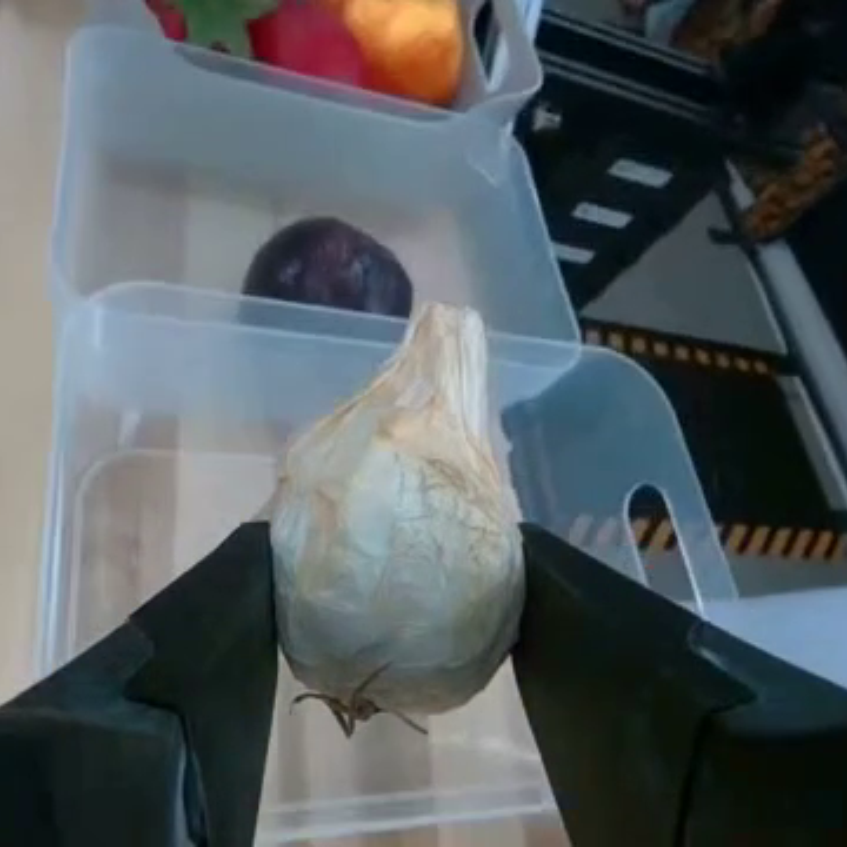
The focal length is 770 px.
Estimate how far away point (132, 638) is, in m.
0.072
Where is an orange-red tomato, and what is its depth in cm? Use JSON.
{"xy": [405, 43], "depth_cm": 33.8}
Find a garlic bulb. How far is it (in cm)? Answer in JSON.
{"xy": [391, 507], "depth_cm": 9.6}
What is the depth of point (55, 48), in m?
0.344
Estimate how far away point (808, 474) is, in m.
0.796
